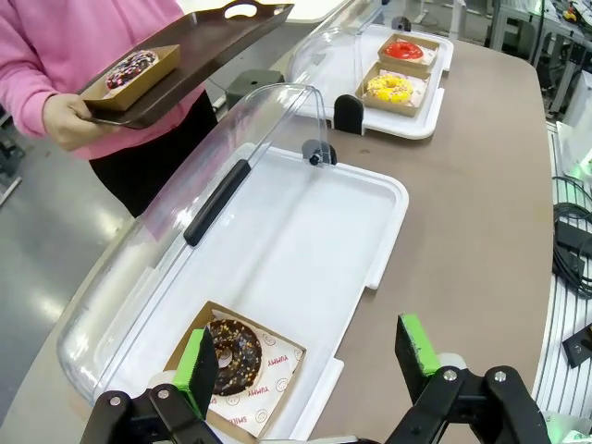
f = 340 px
farther object (the surface at (146, 79) | the surface at (230, 207)) = The surface at (230, 207)
the surface at (524, 410) vs the surface at (62, 22) nearer = The surface at (524, 410)
the surface at (35, 404) depth from viewpoint = 0.393 m
depth to the surface at (315, 159) = 0.504 m
sensor-to-surface at (393, 219) distance = 0.455 m
the surface at (315, 159) to the surface at (230, 207) dist = 0.154 m
